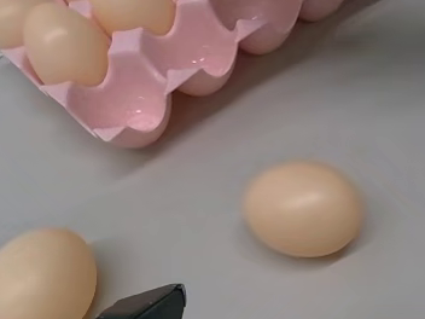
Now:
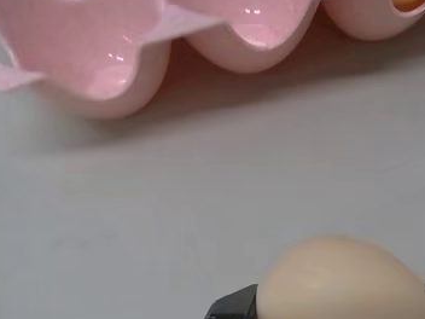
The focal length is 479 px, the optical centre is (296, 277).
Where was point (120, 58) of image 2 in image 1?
[138, 111]
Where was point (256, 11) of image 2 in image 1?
[201, 59]
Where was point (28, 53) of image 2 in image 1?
[94, 124]
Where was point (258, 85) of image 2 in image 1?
[217, 99]
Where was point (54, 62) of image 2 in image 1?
[109, 123]
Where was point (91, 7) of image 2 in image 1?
[112, 88]
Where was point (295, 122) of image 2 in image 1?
[248, 111]
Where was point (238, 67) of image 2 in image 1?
[207, 91]
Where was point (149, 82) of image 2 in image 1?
[167, 115]
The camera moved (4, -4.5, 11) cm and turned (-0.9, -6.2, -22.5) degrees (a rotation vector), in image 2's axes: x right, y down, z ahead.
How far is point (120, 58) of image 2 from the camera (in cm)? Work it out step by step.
Match in image 1: (138, 111)
Lens distortion: small
Without the rotation = (138, 111) rotated by (0.9, 6.2, 22.5) degrees = (267, 69)
Parallax in x = 267 - 120 = 147 px
Pixels from centre = 267 - 296 = -29 px
Depth = (focal length * move right - pixels from centre * move ahead) / parallax = (479 * 4 - (-29) * 11) / 147 = (1916 - (-319)) / 147 = 2235 / 147 = 15.2 cm
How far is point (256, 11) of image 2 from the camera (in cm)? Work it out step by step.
Match in image 1: (201, 59)
Lens distortion: small
Without the rotation = (201, 59) rotated by (0.9, 6.2, 22.5) degrees = (344, 41)
Parallax in x = 344 - 256 = 88 px
Pixels from centre = 344 - 296 = 48 px
Depth = (focal length * move right - pixels from centre * move ahead) / parallax = (479 * 4 - 48 * 11) / 88 = (1916 - 528) / 88 = 1388 / 88 = 15.8 cm
